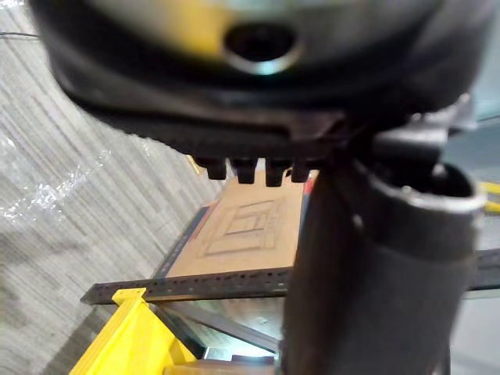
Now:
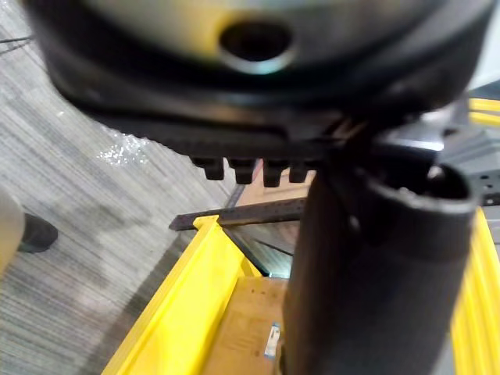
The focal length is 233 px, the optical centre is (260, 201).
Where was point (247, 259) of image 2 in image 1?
[178, 341]
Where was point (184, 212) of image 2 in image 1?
[104, 281]
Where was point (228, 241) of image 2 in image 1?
[155, 321]
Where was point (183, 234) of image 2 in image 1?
[99, 309]
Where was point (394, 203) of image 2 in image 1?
on the gripper
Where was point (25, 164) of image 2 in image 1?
out of view
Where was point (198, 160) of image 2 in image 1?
on the gripper
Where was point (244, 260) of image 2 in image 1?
[175, 343]
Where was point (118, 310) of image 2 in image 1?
out of view
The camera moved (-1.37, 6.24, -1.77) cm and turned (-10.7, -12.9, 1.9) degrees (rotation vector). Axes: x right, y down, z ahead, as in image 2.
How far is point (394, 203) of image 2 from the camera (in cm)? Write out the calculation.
Match in image 1: it moves with the camera, so can't triangulate
Estimated depth ≈ 4.2 cm
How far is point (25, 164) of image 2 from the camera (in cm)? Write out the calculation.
Match in image 1: out of view, so can't triangulate
Estimated depth ≈ 53.6 cm
